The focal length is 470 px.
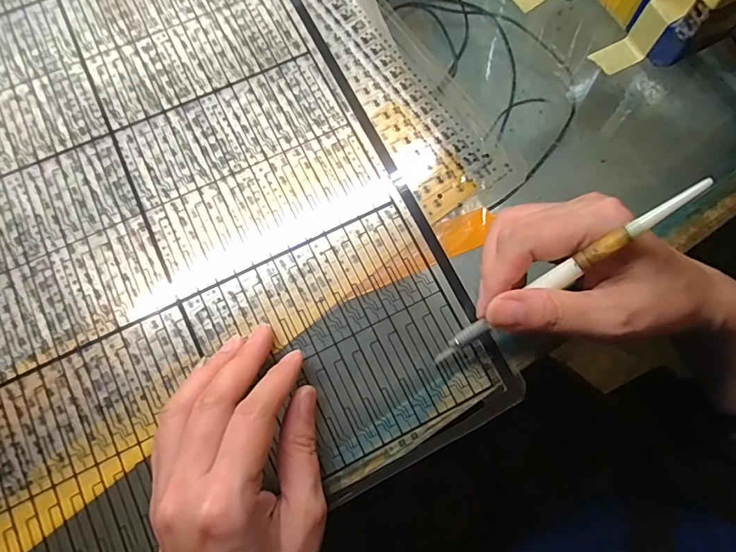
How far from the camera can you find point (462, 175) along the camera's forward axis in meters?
0.28

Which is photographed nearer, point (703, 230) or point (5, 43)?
point (703, 230)

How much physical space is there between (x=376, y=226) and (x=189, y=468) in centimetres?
15.5

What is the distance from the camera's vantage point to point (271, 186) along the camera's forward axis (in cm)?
28.9

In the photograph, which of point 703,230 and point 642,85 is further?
point 642,85

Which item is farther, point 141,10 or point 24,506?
point 141,10

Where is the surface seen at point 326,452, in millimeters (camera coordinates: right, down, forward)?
(-21, 93, 247)

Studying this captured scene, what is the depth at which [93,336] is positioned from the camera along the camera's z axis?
27.1 centimetres

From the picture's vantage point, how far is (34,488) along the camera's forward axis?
0.25m

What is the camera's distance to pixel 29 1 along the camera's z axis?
34.3 centimetres

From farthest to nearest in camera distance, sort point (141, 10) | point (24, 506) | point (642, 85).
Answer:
point (642, 85) → point (141, 10) → point (24, 506)

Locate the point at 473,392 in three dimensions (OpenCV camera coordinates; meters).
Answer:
(0.059, 0.064, 0.251)

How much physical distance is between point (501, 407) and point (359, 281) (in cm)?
10.5

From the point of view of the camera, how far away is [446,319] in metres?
0.26

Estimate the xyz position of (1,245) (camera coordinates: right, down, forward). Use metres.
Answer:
(-0.211, -0.017, 0.289)

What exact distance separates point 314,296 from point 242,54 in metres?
0.18

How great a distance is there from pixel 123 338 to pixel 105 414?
4.0 cm

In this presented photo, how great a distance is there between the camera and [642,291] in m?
0.20

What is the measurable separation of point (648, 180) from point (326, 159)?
36.8cm

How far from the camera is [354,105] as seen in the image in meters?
0.30

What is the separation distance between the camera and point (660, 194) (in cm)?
46.7

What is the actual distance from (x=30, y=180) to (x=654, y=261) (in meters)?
0.35

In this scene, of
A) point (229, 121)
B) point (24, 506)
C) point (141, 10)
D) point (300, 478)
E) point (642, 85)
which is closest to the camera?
point (300, 478)
